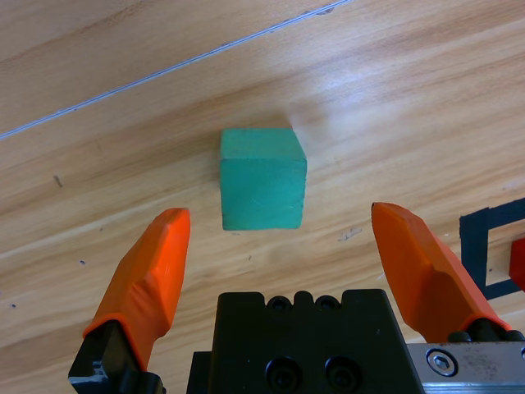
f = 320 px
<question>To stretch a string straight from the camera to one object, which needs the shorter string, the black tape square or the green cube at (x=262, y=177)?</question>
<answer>The green cube</answer>
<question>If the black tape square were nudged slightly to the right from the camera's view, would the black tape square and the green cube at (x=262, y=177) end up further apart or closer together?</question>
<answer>Further apart</answer>
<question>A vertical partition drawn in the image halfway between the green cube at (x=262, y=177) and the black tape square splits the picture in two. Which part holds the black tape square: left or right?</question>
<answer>Right</answer>
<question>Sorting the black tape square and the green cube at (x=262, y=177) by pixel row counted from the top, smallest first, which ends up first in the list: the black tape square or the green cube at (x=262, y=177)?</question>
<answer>The green cube</answer>
